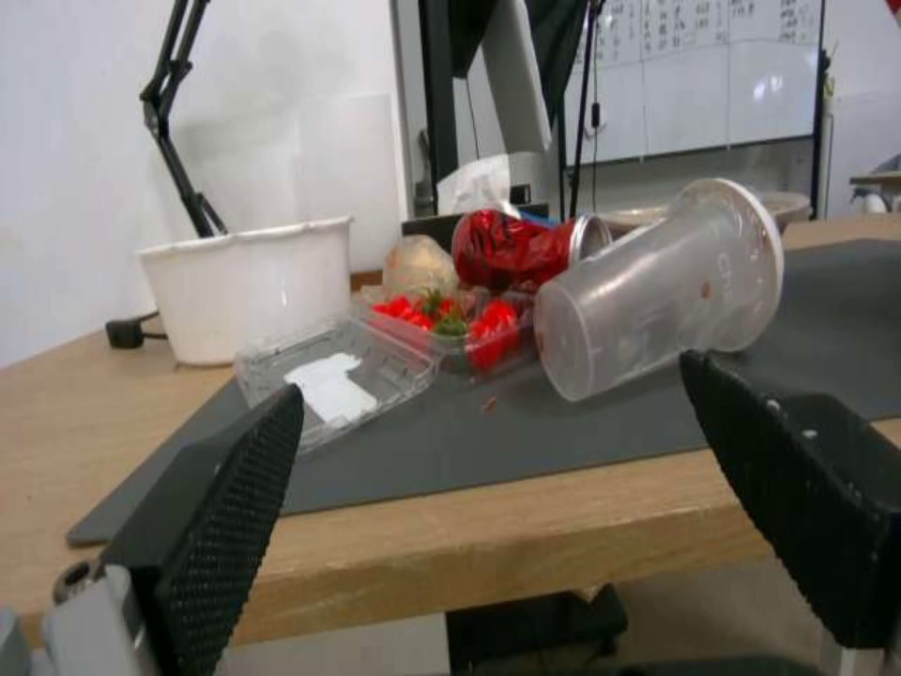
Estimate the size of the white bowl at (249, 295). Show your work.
Actual size ≈ 18.1 cm
Opposite edges: (159, 309), (349, 280)
Size in pixels = √((349 − 159)² + (309 − 280)²) = 192 px
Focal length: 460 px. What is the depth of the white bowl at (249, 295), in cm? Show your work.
Distance from the camera = focal length × actual size / size in pixels = 460 × 18.1 / 192 = 43.4 cm
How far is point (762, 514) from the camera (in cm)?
9.1
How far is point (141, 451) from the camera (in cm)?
29.5
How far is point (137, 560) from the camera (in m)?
0.065
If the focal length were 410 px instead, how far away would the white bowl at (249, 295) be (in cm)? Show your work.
Distance from the camera = focal length × actual size / size in pixels = 410 × 18.1 / 192 = 38.7 cm
